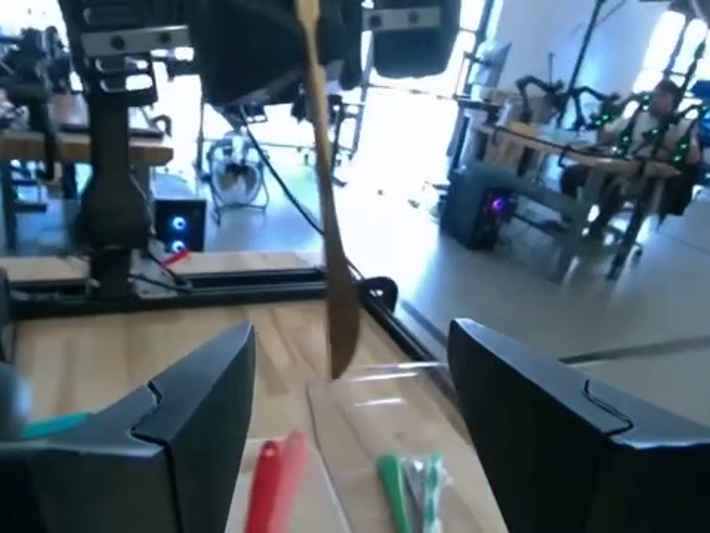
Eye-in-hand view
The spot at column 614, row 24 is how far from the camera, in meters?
3.912 meters
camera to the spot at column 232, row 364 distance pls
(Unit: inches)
3.2 inches
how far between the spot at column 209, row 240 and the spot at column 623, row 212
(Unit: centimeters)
297.6 centimeters
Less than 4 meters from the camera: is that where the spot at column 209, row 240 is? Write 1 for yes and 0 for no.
1
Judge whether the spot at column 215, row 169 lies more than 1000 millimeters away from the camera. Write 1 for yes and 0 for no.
1
